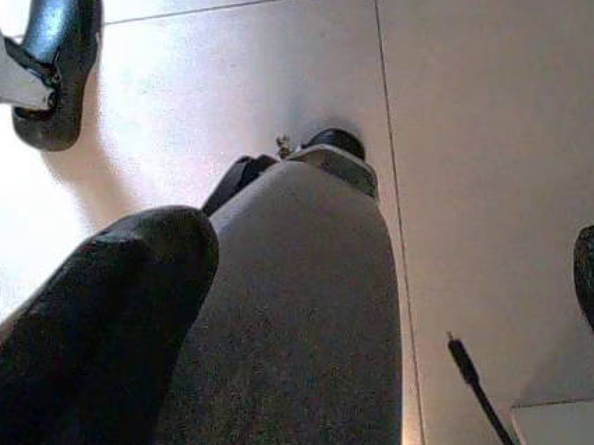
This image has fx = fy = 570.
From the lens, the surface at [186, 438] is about 0.09 m away.
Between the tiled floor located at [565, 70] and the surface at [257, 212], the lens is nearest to the surface at [257, 212].
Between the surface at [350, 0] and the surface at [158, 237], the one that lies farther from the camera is the surface at [350, 0].
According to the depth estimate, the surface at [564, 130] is 0.56 m from the camera.
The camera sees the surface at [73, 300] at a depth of 0.07 m.
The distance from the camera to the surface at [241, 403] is 0.10 m.
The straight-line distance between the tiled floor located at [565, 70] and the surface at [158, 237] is 0.56 m.
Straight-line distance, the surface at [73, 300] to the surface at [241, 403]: 0.04 m.
